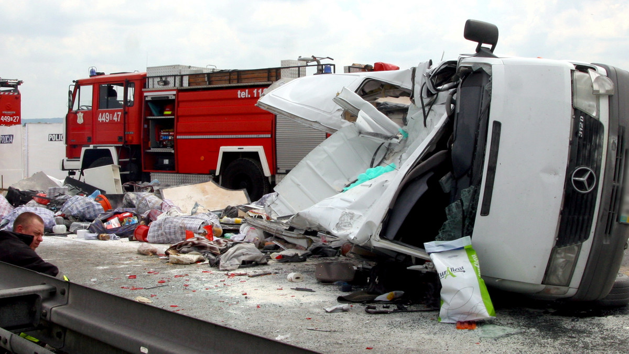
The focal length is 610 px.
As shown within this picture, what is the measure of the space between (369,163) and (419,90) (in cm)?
95

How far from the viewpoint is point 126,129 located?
13.0 meters

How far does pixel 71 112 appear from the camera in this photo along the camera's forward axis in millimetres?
13797

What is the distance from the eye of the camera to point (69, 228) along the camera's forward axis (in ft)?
32.0

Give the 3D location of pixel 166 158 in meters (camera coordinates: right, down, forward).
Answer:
(-3.14, -0.39, 12.91)

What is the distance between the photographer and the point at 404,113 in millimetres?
6664

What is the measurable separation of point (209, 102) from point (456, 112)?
318 inches

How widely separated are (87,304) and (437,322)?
2.39m

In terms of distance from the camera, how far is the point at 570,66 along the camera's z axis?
423 centimetres

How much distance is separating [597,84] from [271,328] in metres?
2.79

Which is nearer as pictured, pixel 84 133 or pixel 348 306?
pixel 348 306

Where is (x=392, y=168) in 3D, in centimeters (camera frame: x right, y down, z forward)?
(71, -7, 553)

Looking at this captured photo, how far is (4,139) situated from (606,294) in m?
20.6

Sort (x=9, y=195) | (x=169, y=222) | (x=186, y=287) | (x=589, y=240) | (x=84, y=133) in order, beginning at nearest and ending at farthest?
(x=589, y=240), (x=186, y=287), (x=169, y=222), (x=9, y=195), (x=84, y=133)

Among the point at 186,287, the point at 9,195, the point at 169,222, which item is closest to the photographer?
the point at 186,287

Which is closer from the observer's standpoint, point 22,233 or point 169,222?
point 22,233

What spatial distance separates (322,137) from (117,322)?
8111mm

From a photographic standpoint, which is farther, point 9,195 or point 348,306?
point 9,195

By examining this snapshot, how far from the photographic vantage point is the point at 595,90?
13.6 feet

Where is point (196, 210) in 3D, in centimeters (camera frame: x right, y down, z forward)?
(-186, 53, 963)

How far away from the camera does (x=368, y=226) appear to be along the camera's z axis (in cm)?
462

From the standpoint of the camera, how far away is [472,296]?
13.5 feet

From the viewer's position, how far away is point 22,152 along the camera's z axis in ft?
66.8
